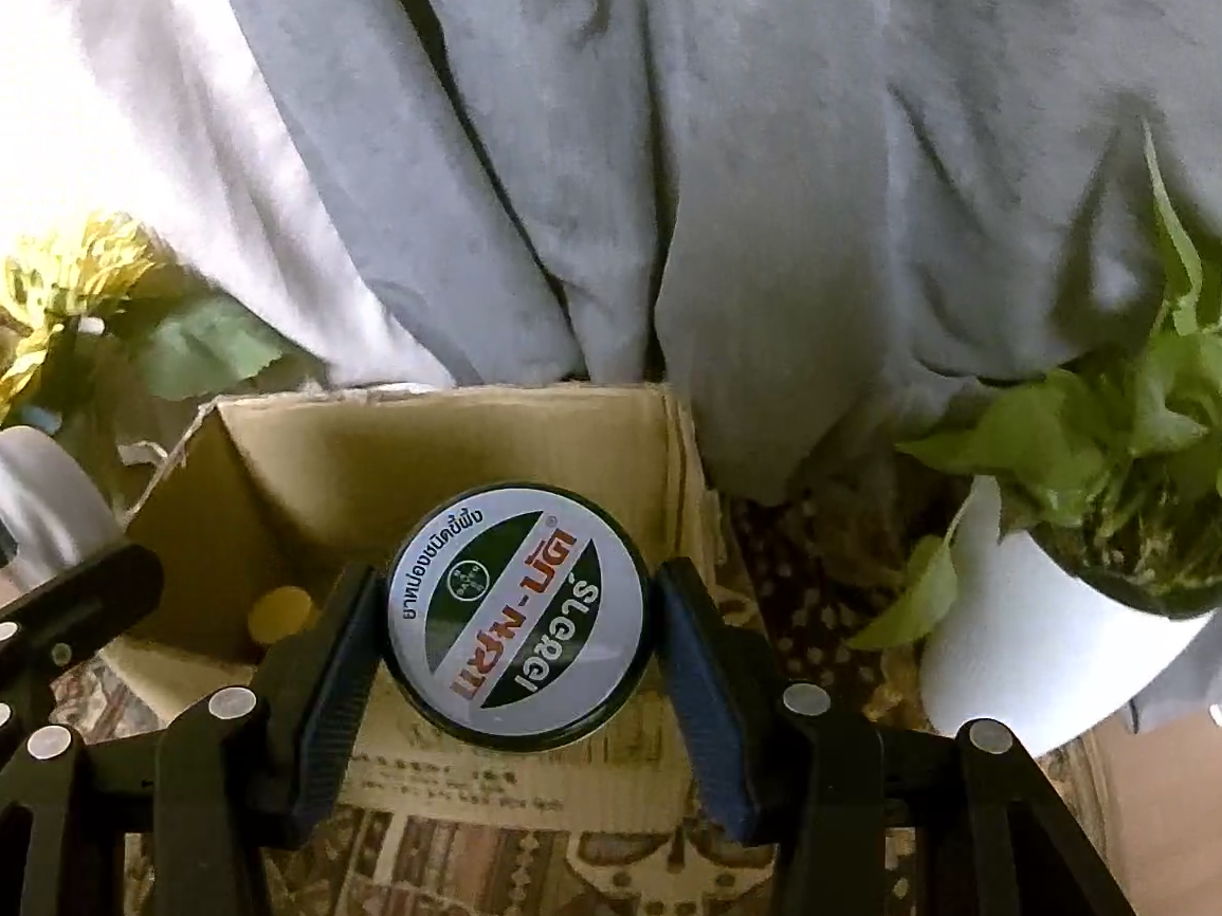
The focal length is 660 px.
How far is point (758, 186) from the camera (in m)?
0.219
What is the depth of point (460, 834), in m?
0.260
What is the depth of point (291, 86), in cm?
26.5
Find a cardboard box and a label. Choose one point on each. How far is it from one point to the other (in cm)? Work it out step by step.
Cardboard box: at (278, 489), depth ≈ 33.9 cm
Label: at (518, 588), depth ≈ 10.5 cm
Offset across the image ≈ 13.1 cm
Depth offset = 33.9 − 10.5 = 23.4 cm
Distance = √(offset across the image² + depth offset²) = √(13.1² + 23.4²) = 26.8 cm
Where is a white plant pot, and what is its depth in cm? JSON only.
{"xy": [1036, 651], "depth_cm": 17.6}
